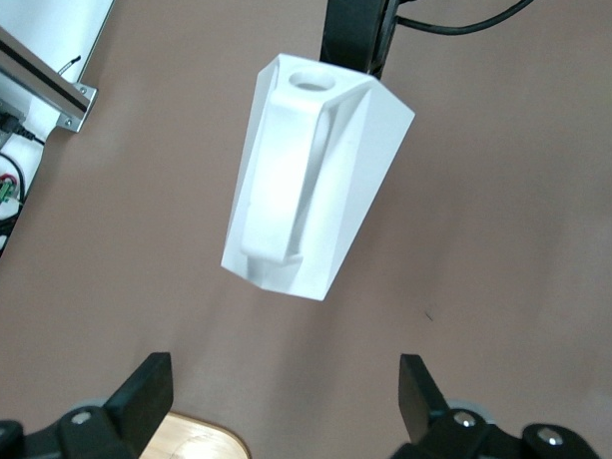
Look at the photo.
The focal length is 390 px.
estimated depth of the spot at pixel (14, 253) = 621 mm.
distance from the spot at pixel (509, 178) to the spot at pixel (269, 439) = 576 mm.
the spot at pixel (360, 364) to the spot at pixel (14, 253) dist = 583 mm.
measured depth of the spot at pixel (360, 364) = 610 mm.
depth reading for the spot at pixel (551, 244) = 631 mm.
